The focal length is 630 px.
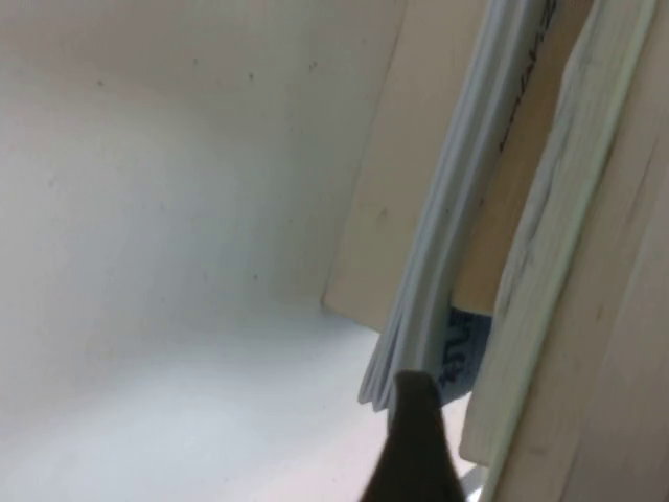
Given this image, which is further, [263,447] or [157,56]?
[263,447]

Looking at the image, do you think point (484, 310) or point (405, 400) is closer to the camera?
point (405, 400)

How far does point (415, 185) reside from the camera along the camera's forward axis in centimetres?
22.8

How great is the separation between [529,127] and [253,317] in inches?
4.43

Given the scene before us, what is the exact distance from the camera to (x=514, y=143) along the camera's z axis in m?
0.216

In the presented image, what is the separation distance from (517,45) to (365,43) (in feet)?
0.165

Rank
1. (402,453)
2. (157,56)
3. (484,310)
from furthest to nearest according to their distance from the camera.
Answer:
(484,310) > (157,56) > (402,453)

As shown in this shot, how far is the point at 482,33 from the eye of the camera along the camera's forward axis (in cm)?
20.6

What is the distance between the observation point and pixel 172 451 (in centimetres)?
20.2

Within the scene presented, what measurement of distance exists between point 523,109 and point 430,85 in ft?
0.112

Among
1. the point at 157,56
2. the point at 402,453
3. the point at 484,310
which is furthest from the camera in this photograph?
the point at 484,310

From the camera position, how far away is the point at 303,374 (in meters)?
0.256

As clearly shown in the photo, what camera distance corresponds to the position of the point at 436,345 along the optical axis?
222 millimetres

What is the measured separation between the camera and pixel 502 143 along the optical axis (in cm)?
21.7

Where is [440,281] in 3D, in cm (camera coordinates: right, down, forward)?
(3.7, 0.6, 21.2)

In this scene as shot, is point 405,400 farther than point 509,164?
No

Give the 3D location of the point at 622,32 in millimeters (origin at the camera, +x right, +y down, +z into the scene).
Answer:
(76, -61, 167)

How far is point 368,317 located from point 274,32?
0.105 metres

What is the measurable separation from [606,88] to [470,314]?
0.323 feet

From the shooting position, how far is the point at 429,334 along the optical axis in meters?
0.215

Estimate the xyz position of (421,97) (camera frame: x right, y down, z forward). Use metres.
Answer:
(0.033, -0.061, 0.230)

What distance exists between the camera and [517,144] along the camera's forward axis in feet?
0.705

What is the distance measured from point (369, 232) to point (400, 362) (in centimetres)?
5.2
